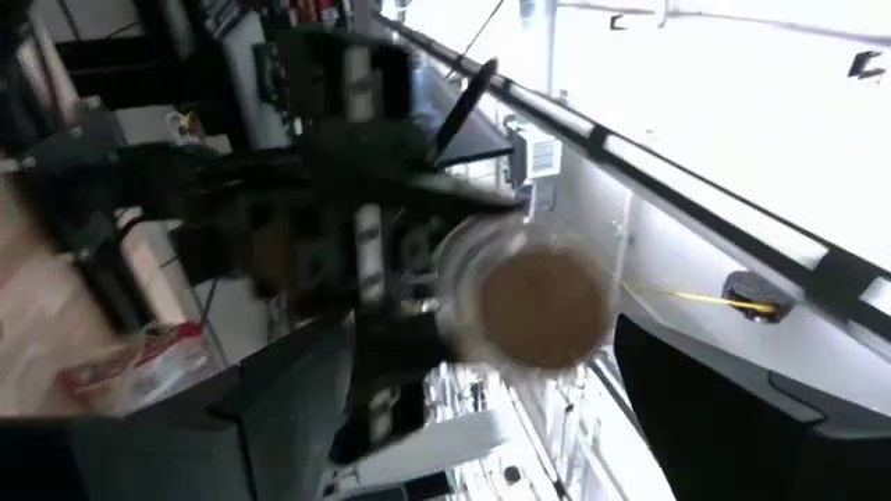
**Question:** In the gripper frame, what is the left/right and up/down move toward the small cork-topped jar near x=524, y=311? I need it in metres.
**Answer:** 0.008 m to the right, then 0.005 m up

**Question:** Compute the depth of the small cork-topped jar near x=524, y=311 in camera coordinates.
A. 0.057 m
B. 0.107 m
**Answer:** B. 0.107 m

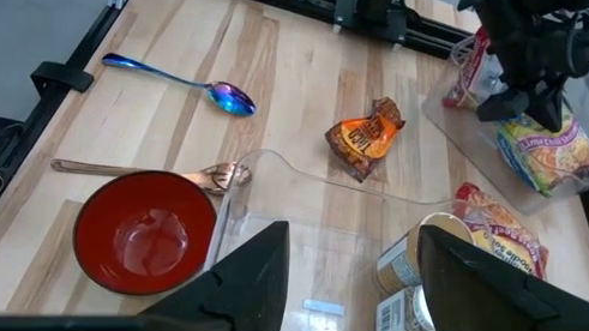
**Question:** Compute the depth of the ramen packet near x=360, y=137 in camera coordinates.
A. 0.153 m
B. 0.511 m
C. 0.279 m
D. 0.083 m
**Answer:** B. 0.511 m

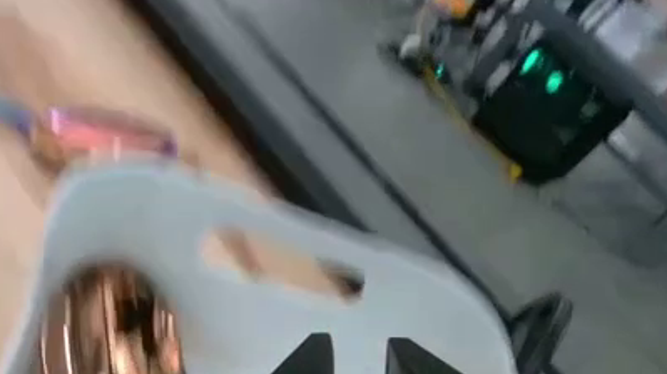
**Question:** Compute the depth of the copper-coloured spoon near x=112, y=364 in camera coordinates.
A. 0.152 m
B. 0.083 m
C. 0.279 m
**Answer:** A. 0.152 m

